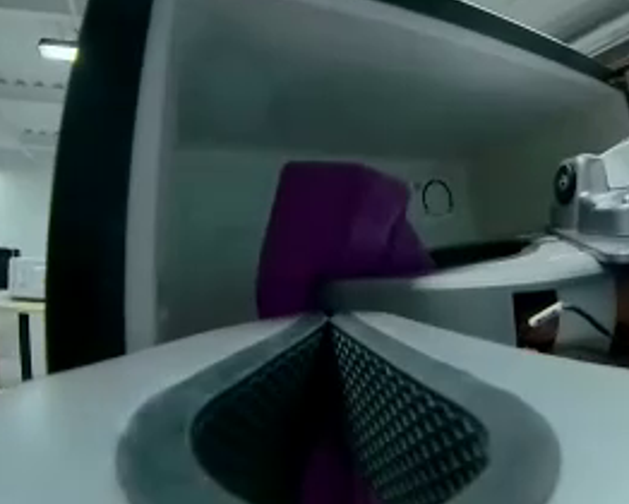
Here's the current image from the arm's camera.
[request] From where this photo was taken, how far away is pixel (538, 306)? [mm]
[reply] Pixel (538, 306) sits about 108mm away.
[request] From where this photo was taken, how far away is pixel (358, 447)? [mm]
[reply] Pixel (358, 447) sits about 103mm away.
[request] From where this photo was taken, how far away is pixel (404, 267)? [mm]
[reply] Pixel (404, 267) sits about 142mm away.
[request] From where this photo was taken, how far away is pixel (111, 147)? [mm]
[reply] Pixel (111, 147) sits about 94mm away.
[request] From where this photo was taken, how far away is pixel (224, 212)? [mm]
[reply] Pixel (224, 212) sits about 309mm away.
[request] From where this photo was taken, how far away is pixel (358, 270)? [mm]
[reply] Pixel (358, 270) sits about 138mm away.
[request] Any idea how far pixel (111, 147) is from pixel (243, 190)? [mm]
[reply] Around 223mm.
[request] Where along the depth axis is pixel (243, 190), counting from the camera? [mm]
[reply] Pixel (243, 190) sits about 315mm away.
